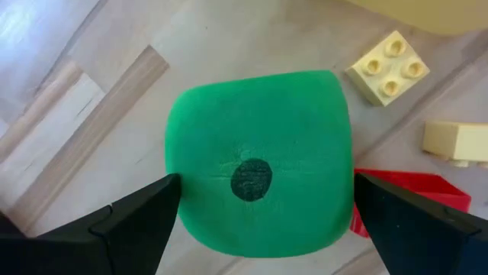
Input: If the frame were rotated by one half-turn, where would the green die at (259, 165) sit relative to the red block at (415, 182), right or left?
Output: right
Input: If the picture were rotated 270 degrees clockwise, would the green die at (259, 165) appear below or above the red block at (415, 182)?
Output: below
Input: Looking from the bottom of the picture upward, is the pale yellow block at (387, 68) seen later than the red block at (415, 182)?
Output: yes
Input: To get the pale yellow block at (387, 68) out of the picture by the shortest sideways route, do I slide it right or left?
Output: right
Input: Which wording, closer to or farther from, turns 'the green die at (259, 165) is ___ the lens than the red block at (415, 182)' into a correct statement?
Output: closer to
Input: If you ran a tape measure from the lens to each object, which of the red block at (415, 182) or the green die at (259, 165) would give the larger reading?
Output: the red block
